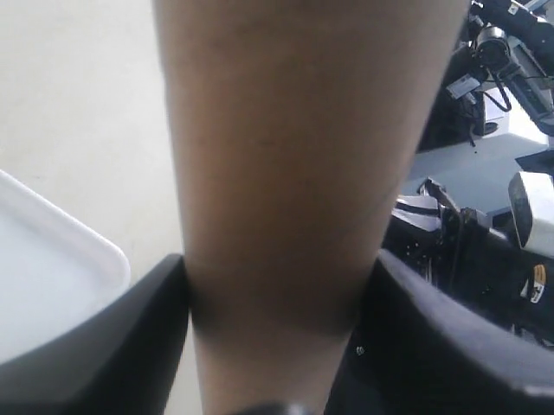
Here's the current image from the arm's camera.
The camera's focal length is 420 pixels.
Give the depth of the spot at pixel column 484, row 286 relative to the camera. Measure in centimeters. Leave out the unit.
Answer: 32.7
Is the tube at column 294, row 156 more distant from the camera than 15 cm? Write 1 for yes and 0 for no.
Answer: 0
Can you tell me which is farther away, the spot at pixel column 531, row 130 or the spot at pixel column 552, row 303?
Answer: spot at pixel column 531, row 130
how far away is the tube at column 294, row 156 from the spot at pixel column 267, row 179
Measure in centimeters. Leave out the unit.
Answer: 0.7
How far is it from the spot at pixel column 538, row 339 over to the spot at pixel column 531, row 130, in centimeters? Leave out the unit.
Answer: 96.1
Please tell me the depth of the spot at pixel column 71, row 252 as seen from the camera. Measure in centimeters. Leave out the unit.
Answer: 35.7
